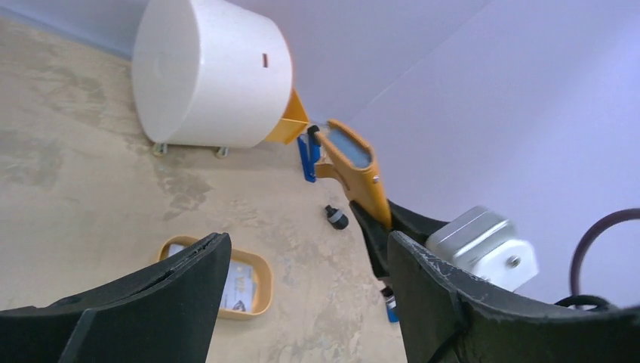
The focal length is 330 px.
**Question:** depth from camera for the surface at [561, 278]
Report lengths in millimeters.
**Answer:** 635 mm.

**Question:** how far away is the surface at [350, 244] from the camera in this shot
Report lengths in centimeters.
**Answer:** 81.2 cm.

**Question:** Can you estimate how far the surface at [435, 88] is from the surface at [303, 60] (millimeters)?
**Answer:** 364 mm.

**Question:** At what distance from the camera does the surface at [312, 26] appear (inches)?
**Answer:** 28.2 in.

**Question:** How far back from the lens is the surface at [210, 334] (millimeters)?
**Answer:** 124 mm.

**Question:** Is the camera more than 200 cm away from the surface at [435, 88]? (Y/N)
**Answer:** N.

